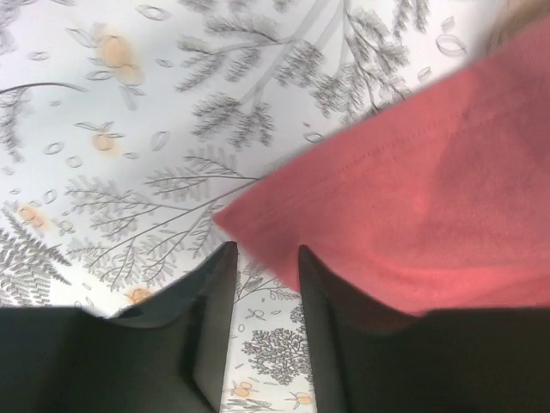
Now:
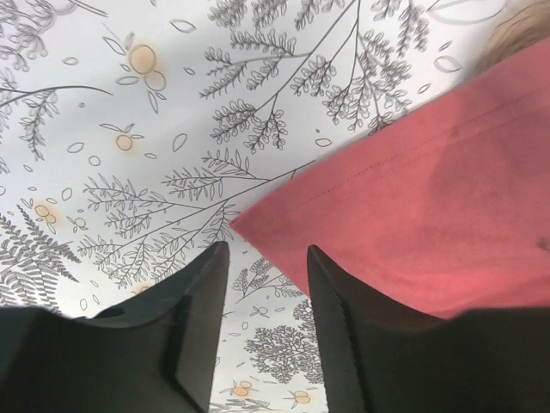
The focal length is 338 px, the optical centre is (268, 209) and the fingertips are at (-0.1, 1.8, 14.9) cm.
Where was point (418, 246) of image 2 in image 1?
[421, 243]
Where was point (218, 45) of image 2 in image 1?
[193, 33]
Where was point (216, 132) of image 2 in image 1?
[198, 130]
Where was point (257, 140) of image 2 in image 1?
[242, 137]
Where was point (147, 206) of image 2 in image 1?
[132, 208]
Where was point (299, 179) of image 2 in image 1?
[287, 169]
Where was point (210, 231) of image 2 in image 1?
[199, 233]
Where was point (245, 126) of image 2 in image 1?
[228, 122]
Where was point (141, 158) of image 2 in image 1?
[121, 159]
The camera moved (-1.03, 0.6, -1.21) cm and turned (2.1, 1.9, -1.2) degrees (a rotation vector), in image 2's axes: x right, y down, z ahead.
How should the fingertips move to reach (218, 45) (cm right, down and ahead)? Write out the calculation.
Same point in image 1: (193, 33)
Lens distortion: small
With the camera's turn undone = (193, 33) rotated by (-2.1, -1.9, 1.2) degrees = (186, 46)
Disparity in x = 186 − 218 = -32 px
Pixels from centre = 186 − 268 = -82 px
Depth = (focal length × move right − pixels from centre × move ahead) / disparity = (338 × (-1.03) − (-82) × (-1.21)) / (-32) = (-348.14 − 99.22) / (-32) = -447.36 / (-32) = 14.0 cm
Right of the camera = (x − centre x) × depth / focal length = (218 − 268) × 14.0 / 338 = -2.1 cm
Down from the camera = (y − centre y) × depth / focal length = (45 − 209) × 14.0 / 338 = -6.8 cm
From the fingertips = (right, down, depth) − fingertips = (-2.1, -6.8, 14.0) − (-0.1, 1.8, 14.9) = (-2.0, -8.6, -0.9) cm
Between the fingers? no
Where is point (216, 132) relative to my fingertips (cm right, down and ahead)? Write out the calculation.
Same point in image 1: (198, 130)
Lens distortion: small
With the camera's turn undone = (198, 130) rotated by (-2.1, -1.9, 1.2) degrees = (188, 141)
Disparity in x = 188 − 216 = -28 px
Pixels from centre = 188 − 268 = -80 px
Depth = (focal length × move right − pixels from centre × move ahead) / disparity = (338 × (-1.03) − (-80) × (-1.21)) / (-28) = (-348.14 − 96.8) / (-28) = -444.94 / (-28) = 15.9 cm
Right of the camera = (x − centre x) × depth / focal length = (216 − 268) × 15.9 / 338 = -2.4 cm
Down from the camera = (y − centre y) × depth / focal length = (132 − 209) × 15.9 / 338 = -3.6 cm
From the fingertips = (right, down, depth) − fingertips = (-2.4, -3.6, 15.9) − (-0.1, 1.8, 14.9) = (-2.3, -5.4, 1.0) cm
Between the fingers? no
